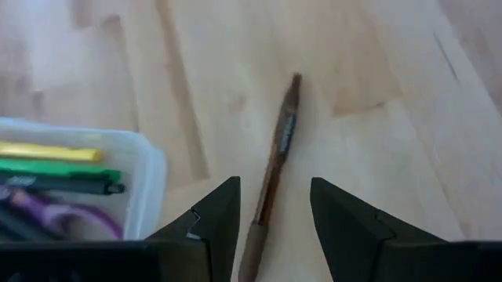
**depth of the yellow pencil at (47, 151)**
The distance between the lens and the yellow pencil at (47, 151) is 18.3 cm.

**How distant is the green pen at (54, 166) from the gripper fingertips?**
The green pen at (54, 166) lies roughly 16.9 cm from the fingertips.

**How far must I translate sideways so my jaws align with the yellow pencil at (47, 151)?**
The left-right offset of the yellow pencil at (47, 151) with respect to the end effector is 16.1 cm to the left.

